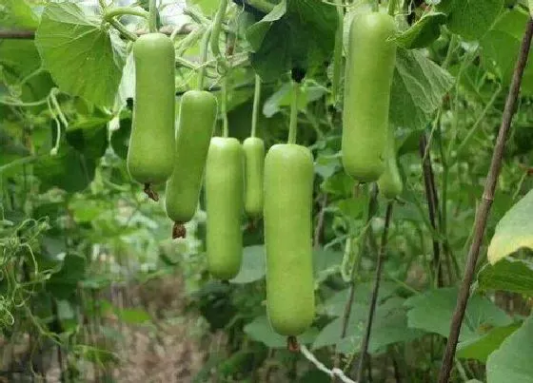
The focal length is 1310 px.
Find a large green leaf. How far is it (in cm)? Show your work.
Pixel: (80, 53)
Opposite edges: (47, 6), (113, 101)
Size in pixels = sqrt((113 - 47)**2 + (101 - 6)**2) = 116 px
Actual size ~ 21.9 cm
Depth = focal length * actual size / size in pixels = 1310 * 21.9 / 116 = 247.3 cm
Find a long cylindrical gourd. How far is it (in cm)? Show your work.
Pixel: (288, 239)
Opposite edges: (288, 143), (290, 335)
Size in pixels = sqrt((290 - 288)**2 + (335 - 143)**2) = 192 px
Actual size ~ 30.1 cm
Depth = focal length * actual size / size in pixels = 1310 * 30.1 / 192 = 205.4 cm
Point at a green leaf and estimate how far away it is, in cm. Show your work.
Pixel: (444, 308)
Opposite edges: (405, 305), (510, 319)
Size in pixels = sqrt((510 - 405)**2 + (319 - 305)**2) = 106 px
Actual size ~ 23.7 cm
Depth = focal length * actual size / size in pixels = 1310 * 23.7 / 106 = 292.9 cm
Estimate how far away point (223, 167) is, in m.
2.230
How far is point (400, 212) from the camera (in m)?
3.490
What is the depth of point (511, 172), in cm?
365.4
